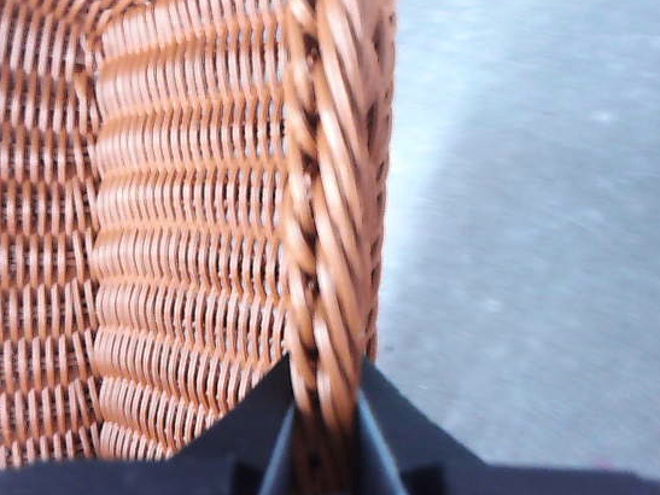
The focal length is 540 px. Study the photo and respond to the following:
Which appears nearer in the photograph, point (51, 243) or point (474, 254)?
point (51, 243)

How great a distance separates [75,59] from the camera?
204mm

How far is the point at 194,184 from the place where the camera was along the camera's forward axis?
178 mm

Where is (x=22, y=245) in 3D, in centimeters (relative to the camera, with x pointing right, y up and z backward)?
(-11.2, 0.1, -20.0)

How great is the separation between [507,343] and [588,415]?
0.07m

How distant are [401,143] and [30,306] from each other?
1.171 ft

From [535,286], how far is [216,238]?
0.30 metres

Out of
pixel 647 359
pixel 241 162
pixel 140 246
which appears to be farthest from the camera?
pixel 647 359

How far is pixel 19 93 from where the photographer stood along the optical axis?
0.642 feet

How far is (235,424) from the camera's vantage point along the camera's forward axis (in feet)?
0.29

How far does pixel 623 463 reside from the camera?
34.0 centimetres

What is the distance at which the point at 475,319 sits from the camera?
404 mm

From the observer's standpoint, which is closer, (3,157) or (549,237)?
(3,157)

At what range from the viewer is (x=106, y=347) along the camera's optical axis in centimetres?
20.6

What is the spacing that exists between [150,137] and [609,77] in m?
0.40

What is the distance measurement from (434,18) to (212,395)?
475 millimetres

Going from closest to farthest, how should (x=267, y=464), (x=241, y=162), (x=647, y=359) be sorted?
(x=267, y=464) → (x=241, y=162) → (x=647, y=359)

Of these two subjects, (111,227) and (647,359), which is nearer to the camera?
(111,227)

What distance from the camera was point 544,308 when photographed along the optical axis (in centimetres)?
39.2

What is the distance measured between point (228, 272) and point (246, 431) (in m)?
0.09

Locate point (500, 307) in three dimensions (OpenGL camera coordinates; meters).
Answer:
(0.126, -0.044, -0.402)

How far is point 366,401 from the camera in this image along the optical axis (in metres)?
0.10

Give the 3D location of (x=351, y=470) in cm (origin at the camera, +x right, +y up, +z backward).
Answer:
(0.4, -3.9, -9.4)
